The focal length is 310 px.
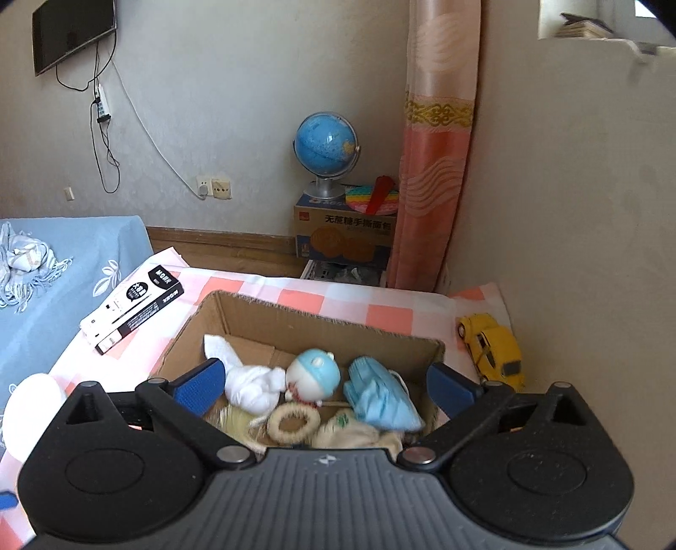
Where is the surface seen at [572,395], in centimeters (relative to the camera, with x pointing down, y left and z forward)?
(3.2, -7.3, 7.0)

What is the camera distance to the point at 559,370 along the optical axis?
23.1cm

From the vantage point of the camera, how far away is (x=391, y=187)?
105.4 cm

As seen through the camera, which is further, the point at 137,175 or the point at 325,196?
the point at 137,175

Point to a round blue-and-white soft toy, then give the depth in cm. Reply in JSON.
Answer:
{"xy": [315, 375], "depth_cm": 26.2}

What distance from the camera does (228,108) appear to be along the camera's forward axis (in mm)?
1010

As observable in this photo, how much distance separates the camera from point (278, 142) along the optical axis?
108.0 centimetres

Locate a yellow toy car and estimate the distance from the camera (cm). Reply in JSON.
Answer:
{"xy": [490, 345], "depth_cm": 29.3}

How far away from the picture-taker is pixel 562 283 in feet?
0.82

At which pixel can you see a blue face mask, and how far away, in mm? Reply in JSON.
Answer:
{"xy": [380, 400], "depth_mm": 220}

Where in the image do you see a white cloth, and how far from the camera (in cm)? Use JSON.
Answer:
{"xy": [254, 381], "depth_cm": 26.4}

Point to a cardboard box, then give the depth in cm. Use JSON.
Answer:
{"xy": [271, 322], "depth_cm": 30.5}

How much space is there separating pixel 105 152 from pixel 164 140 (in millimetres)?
423

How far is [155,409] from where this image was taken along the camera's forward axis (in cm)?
6.9

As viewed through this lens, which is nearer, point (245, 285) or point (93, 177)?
point (245, 285)

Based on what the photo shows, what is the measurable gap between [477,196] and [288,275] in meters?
0.87

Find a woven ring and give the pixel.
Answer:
(294,423)

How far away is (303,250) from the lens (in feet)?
3.57

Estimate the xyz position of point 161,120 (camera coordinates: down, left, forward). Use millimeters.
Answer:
(-723, 711, 1060)

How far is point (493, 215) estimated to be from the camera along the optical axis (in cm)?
47.6

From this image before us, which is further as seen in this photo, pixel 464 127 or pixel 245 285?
pixel 464 127

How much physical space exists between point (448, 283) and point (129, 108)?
146.0cm

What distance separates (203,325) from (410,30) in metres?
0.75
